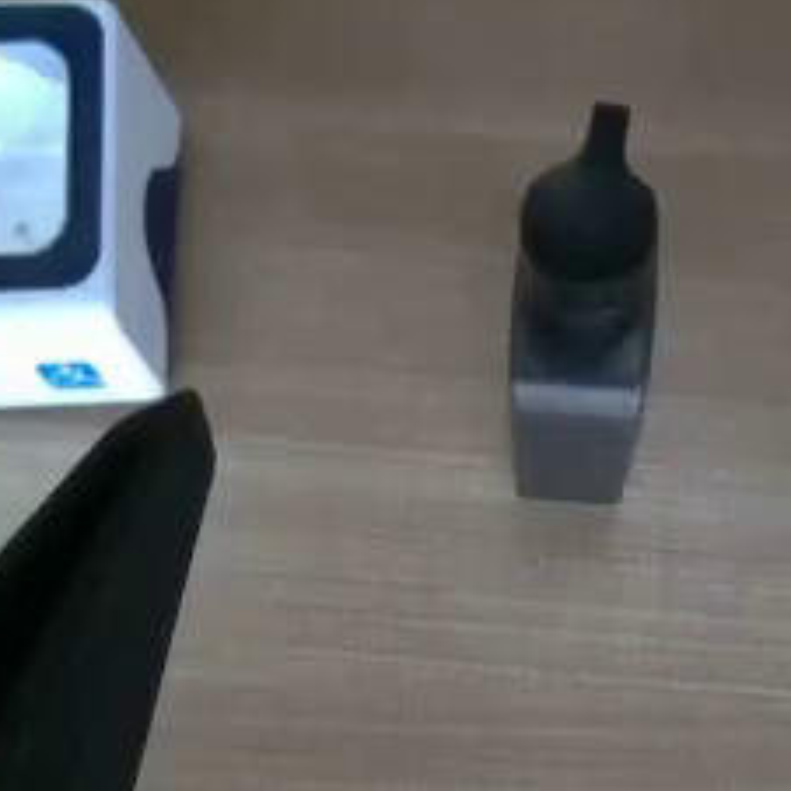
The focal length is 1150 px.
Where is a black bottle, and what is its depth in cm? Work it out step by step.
Pixel: (586, 278)
Opposite edges: (512, 302), (656, 302)
Span in pixels = 656 - 512 = 144 px
True span ~ 3.4 cm
Distance from the camera = focal length * true span / span in pixels = 1150 * 3.4 / 144 = 27.2 cm
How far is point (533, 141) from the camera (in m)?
0.41
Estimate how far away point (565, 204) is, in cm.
24.6
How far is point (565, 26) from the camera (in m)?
0.43
